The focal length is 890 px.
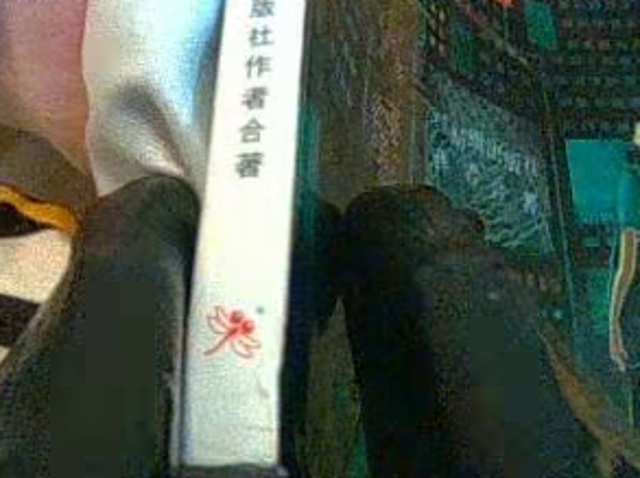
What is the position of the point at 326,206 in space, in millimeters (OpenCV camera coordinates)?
(1, -3, 95)

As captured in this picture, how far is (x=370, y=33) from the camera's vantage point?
116 mm

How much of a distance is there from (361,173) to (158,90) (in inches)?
1.06

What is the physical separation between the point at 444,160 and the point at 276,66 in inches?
1.84

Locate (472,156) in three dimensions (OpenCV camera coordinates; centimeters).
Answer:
(2.3, -1.3, 13.7)

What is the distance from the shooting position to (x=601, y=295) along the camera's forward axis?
14.5 centimetres

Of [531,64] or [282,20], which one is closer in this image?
[282,20]

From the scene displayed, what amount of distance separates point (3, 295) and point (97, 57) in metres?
0.036

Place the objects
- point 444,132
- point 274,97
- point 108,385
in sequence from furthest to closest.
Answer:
point 444,132
point 274,97
point 108,385

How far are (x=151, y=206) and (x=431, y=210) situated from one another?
0.090 ft

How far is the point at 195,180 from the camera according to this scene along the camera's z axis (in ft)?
0.315

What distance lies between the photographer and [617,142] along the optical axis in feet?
0.494

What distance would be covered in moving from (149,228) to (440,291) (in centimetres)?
2.8

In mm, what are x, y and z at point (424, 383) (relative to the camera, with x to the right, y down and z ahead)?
(8, 11, 72)

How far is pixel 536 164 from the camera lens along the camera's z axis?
0.143m

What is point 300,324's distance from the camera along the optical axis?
86 millimetres

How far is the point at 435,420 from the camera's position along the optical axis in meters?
0.069

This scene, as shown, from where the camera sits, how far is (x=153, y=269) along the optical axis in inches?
3.05

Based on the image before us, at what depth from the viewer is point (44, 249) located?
0.118m

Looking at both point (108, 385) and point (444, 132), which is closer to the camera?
point (108, 385)

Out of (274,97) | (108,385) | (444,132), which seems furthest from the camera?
(444,132)

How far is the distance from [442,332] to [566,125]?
8.5 centimetres
